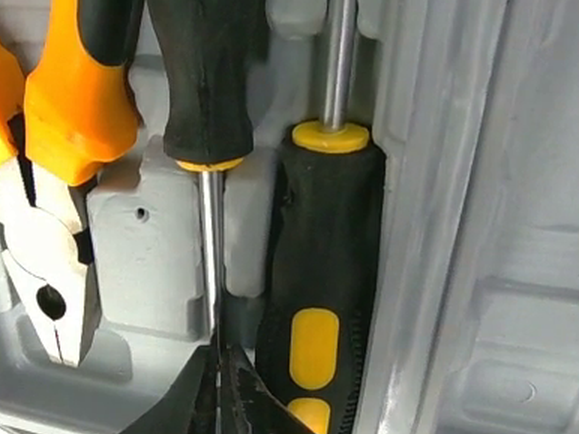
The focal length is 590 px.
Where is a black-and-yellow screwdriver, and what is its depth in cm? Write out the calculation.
Pixel: (315, 325)
Endpoints: (284, 175), (382, 187)
Size in pixels = sqrt((382 - 284)^2 + (187 - 175)^2) = 99 px
Actual size: about 1.9 cm
Depth = focal length * actual size / size in pixels = 590 * 1.9 / 99 = 11.3 cm
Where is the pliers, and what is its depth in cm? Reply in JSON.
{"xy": [39, 134], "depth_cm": 11.7}
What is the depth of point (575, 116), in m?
0.110
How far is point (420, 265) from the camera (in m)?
0.119
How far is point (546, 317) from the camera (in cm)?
13.3
